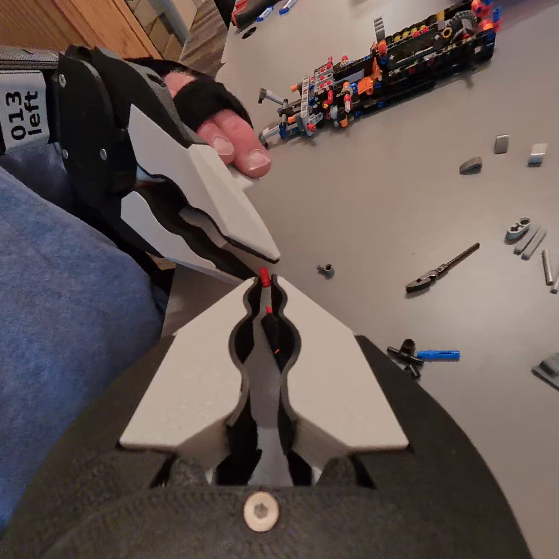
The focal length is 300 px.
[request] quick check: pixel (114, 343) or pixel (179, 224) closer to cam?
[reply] That's pixel (179, 224).
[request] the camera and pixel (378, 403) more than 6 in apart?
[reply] No.
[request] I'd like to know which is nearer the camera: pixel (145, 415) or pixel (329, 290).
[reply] Pixel (145, 415), by the look of it.
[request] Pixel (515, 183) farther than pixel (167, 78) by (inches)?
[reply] 2.1 in farther.
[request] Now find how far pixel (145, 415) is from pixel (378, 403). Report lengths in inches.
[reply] I get 2.2 in.
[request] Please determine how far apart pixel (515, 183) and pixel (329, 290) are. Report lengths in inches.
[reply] They're about 6.2 in apart.
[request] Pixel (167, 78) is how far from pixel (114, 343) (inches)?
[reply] I'd say 8.9 in.
